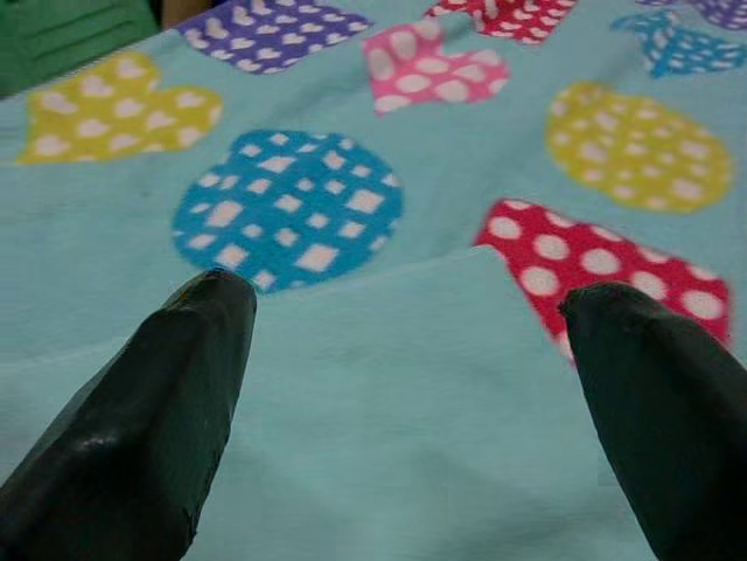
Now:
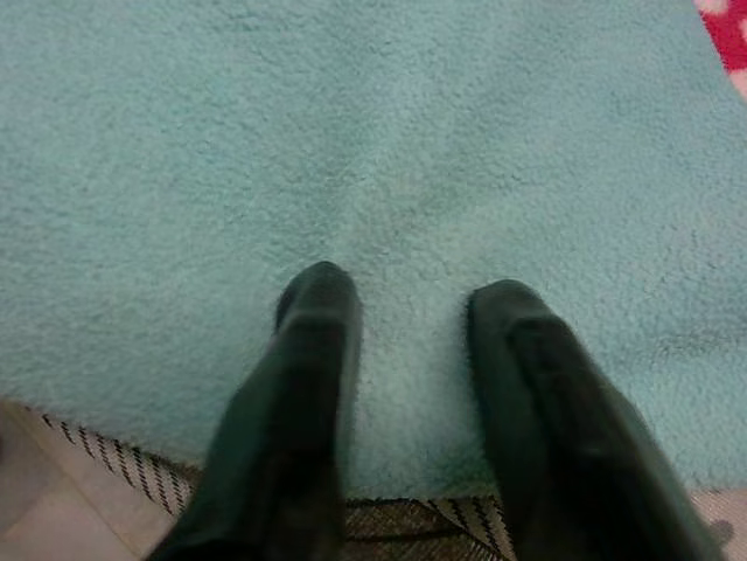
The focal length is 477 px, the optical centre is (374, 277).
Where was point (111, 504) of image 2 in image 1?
out of view
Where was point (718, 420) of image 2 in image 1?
out of view
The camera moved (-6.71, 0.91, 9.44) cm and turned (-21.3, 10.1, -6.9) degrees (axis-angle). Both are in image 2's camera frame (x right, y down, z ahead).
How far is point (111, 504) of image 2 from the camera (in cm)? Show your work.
Same point in image 1: out of view, so can't triangulate
Depth by eye: about 46.3 cm
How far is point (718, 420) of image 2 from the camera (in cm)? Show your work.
Same point in image 1: out of view, so can't triangulate
Depth by eye: about 10.1 cm
